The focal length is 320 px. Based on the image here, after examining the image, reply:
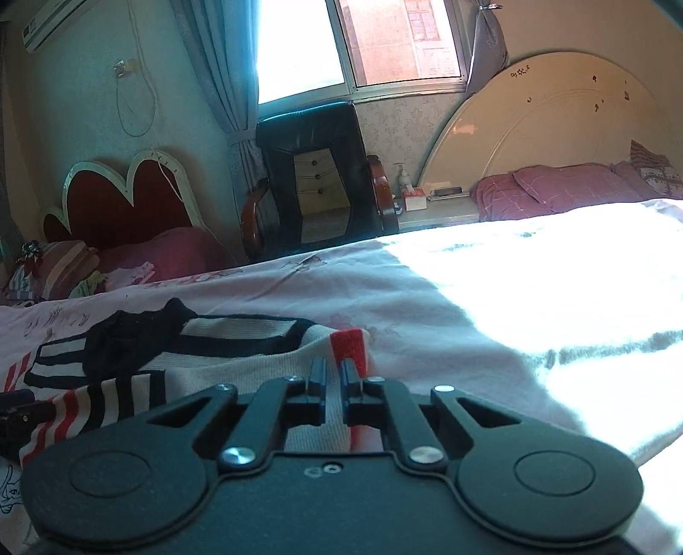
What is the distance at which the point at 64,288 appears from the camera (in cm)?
121.2

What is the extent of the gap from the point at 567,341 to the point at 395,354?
4.84 inches

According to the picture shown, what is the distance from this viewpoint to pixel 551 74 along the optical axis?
960 mm

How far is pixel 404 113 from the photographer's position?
1258 millimetres

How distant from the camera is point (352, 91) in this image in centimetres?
124.3

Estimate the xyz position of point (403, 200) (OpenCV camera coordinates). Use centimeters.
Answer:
(30.0, -41.2, 136.6)

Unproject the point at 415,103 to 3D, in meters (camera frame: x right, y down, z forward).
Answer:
(0.361, -0.849, 1.227)

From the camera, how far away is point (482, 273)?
257mm

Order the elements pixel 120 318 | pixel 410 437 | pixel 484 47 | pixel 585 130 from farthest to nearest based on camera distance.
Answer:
pixel 585 130 > pixel 484 47 > pixel 120 318 > pixel 410 437

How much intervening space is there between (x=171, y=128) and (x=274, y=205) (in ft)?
2.373

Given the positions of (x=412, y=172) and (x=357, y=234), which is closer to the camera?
(x=357, y=234)

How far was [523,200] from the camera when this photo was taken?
1103mm

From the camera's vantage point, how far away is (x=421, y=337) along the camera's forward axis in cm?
21.2

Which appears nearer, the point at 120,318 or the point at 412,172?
the point at 120,318

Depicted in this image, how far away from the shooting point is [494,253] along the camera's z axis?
27.8 cm

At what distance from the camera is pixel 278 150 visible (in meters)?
1.268

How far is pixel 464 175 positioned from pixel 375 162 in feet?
1.492

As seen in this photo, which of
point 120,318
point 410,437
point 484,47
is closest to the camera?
point 410,437

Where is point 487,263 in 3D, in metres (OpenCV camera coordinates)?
(0.139, -0.026, 0.268)

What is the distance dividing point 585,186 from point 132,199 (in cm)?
228.0

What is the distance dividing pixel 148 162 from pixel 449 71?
155.6cm

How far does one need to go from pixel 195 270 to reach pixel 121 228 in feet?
2.241
